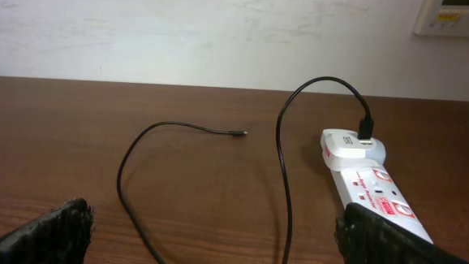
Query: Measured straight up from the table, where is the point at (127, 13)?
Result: 16.3 cm
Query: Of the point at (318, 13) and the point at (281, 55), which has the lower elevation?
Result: The point at (281, 55)
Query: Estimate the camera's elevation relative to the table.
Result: 25.2 cm
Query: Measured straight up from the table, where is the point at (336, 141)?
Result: 5.6 cm
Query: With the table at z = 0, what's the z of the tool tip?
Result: 17.5 cm
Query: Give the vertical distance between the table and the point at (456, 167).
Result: 0.0 cm
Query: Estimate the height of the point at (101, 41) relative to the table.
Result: 9.9 cm
